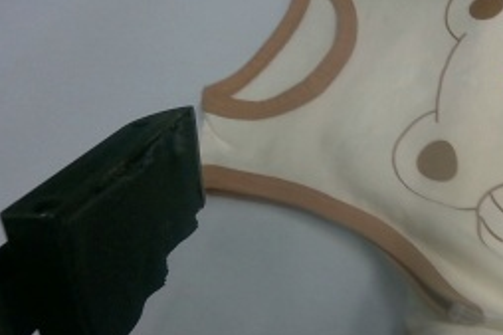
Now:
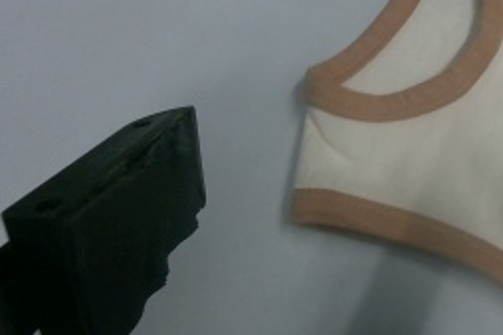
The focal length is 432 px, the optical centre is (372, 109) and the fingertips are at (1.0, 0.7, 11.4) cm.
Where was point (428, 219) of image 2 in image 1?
[285, 181]
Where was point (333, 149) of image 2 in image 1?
[221, 140]
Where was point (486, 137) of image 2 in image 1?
[332, 124]
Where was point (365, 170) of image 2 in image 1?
[243, 152]
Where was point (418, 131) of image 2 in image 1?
[283, 124]
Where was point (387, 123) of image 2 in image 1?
[260, 120]
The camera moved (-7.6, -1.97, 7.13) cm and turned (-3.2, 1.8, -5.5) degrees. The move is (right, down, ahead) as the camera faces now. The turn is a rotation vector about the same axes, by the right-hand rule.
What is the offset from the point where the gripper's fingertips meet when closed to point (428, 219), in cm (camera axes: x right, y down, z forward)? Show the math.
Same point in image 1: (285, 181)
Lens distortion: small
Without the rotation = (285, 181) rotated by (3.2, -1.8, 5.5) degrees = (266, 148)
Shift in x = 266 - 428 = -162 px
Pixels from centre = 266 - 372 = -106 px
Depth = (focal length * move right - pixels from centre * move ahead) / shift = (432 * (-7.6) - (-106) * 7.13) / (-162) = (-3283.2 - (-755.78)) / (-162) = -2527.42 / (-162) = 15.6 cm
Right of the camera = (x - centre x) * depth / focal length = (428 - 372) * 15.6 / 432 = 2.0 cm
Down from the camera = (y - centre y) * depth / focal length = (219 - 109) * 15.6 / 432 = 4.0 cm
From the fingertips = (right, down, depth) - fingertips = (2.0, 4.0, 15.6) - (1.0, 0.7, 11.4) = (1.0, 3.3, 4.2) cm
Is that point where the fingertips would close? no
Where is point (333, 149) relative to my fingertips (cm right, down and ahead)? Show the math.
Same point in image 1: (221, 140)
Lens distortion: small
Without the rotation = (221, 140) rotated by (3.2, -1.8, 5.5) degrees = (205, 101)
Shift in x = 205 - 333 = -128 px
Pixels from centre = 205 - 372 = -167 px
Depth = (focal length * move right - pixels from centre * move ahead) / shift = (432 * (-7.6) - (-167) * 7.13) / (-128) = (-3283.2 - (-1190.71)) / (-128) = -2092.49 / (-128) = 16.3 cm
Right of the camera = (x - centre x) * depth / focal length = (333 - 372) * 16.3 / 432 = -1.5 cm
Down from the camera = (y - centre y) * depth / focal length = (149 - 109) * 16.3 / 432 = 1.5 cm
From the fingertips = (right, down, depth) - fingertips = (-1.5, 1.5, 16.3) - (1.0, 0.7, 11.4) = (-2.5, 0.8, 4.9) cm
Is that point where the fingertips would close? no
